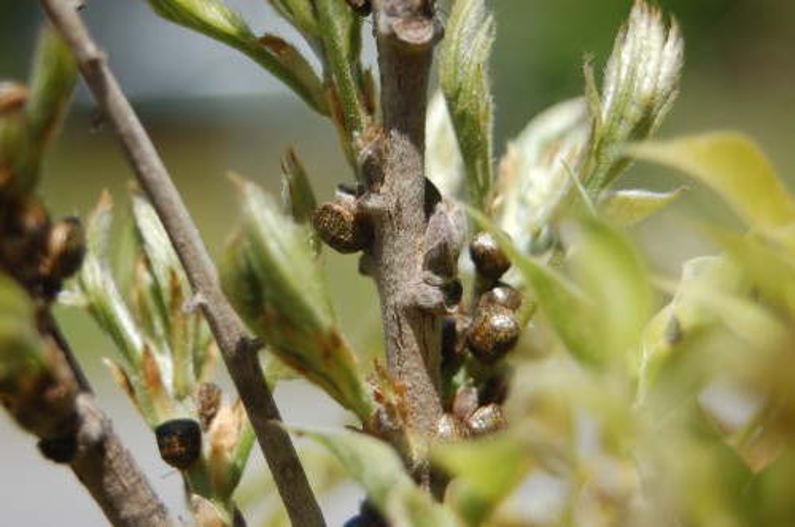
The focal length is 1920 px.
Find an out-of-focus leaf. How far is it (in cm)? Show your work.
Position in the image: (290, 300)
Edge pixels: (236, 182), (363, 421)
Span in pixels = sqrt((363 - 236)**2 + (421 - 182)**2) = 271 px
Real span ~ 2.0 cm
Depth = focal length * real span / span in pixels = 1920 * 2.0 / 271 = 14.2 cm
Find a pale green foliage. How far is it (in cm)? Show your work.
Position in the image: (162, 351)
Edge pixels: (102, 198), (229, 519)
Span in pixels = sqrt((229 - 102)**2 + (519 - 198)**2) = 345 px
Real span ~ 3.2 cm
Depth = focal length * real span / span in pixels = 1920 * 3.2 / 345 = 17.8 cm
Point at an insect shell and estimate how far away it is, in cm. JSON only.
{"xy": [492, 333], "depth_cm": 16.5}
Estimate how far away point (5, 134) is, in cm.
13.5
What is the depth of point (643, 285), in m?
0.127
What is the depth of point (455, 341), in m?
0.173
